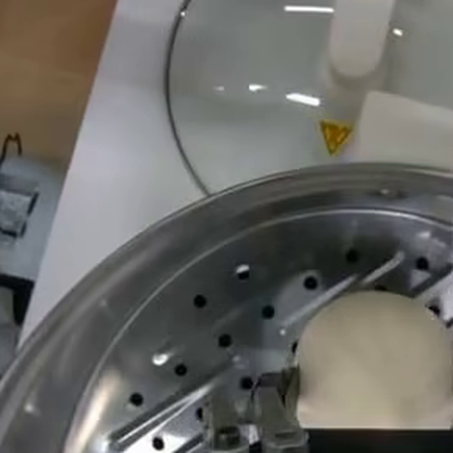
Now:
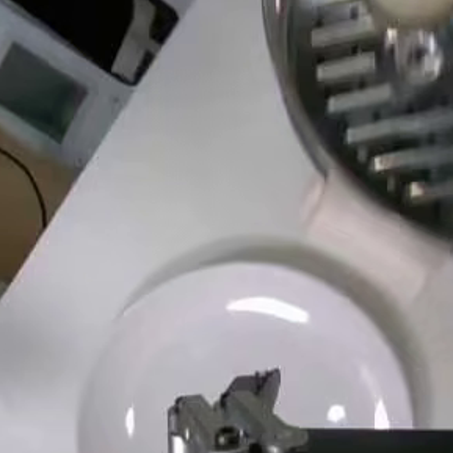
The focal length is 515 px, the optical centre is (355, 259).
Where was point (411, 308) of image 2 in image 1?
out of view
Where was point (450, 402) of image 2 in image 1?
out of view
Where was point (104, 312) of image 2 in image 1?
out of view
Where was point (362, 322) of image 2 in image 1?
out of view
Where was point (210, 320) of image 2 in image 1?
out of view
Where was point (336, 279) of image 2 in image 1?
out of view
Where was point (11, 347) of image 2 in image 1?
out of view
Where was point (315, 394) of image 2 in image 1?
out of view
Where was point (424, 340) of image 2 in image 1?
out of view
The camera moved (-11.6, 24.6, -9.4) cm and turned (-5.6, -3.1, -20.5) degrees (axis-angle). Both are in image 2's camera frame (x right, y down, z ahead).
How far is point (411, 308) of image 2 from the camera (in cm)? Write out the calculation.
Same point in image 1: out of view, so can't triangulate
Depth ≈ 50.6 cm
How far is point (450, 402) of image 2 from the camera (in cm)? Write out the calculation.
Same point in image 1: out of view, so can't triangulate
Depth ≈ 51.1 cm
